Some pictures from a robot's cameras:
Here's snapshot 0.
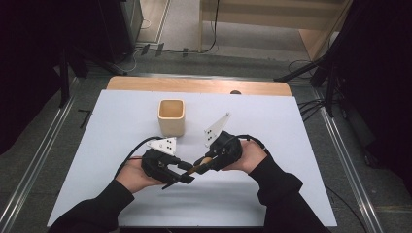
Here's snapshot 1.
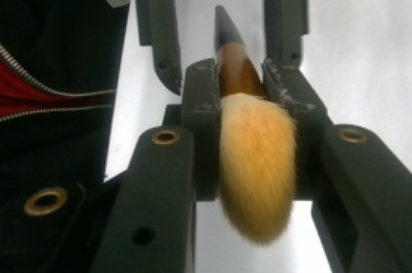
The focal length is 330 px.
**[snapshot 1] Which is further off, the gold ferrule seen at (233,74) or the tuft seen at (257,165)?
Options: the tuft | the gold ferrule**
the gold ferrule

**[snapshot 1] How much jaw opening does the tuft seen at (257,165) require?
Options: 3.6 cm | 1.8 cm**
1.8 cm

